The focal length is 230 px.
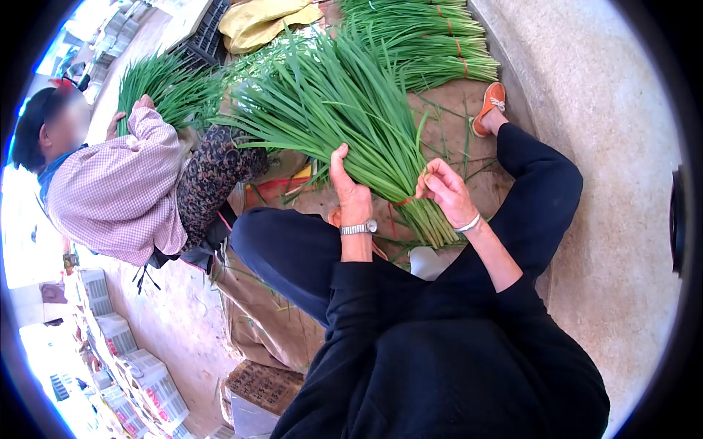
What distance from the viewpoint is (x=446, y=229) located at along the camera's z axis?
0.410m

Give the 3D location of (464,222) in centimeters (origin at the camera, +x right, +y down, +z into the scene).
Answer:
(18.8, 0.0, 31.8)

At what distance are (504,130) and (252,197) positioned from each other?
0.875 meters

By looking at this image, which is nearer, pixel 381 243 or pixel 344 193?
pixel 344 193

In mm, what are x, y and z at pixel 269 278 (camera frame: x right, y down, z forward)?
(-125, 95, 351)

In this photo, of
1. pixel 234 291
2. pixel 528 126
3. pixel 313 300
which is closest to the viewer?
pixel 313 300

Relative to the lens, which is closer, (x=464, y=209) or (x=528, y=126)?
(x=464, y=209)

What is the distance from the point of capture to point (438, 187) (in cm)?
32.4

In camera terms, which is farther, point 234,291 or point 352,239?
point 234,291

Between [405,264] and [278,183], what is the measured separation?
51.4 cm

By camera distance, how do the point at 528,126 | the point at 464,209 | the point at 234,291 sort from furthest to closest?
the point at 234,291, the point at 528,126, the point at 464,209

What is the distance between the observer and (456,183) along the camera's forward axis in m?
0.320

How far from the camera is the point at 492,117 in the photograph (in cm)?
52.7

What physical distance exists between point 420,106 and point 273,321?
93.6cm

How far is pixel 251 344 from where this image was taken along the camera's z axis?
2.380ft

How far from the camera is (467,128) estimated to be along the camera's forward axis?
637 millimetres

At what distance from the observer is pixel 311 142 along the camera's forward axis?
0.375 metres

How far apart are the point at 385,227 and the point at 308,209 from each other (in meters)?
0.267

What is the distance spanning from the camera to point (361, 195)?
38.3cm

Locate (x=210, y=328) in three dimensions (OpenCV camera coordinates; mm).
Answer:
(-670, 529, 874)

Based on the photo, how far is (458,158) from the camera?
2.136 ft

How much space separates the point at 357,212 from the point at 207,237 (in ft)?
1.659

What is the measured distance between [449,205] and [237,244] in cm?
34.5
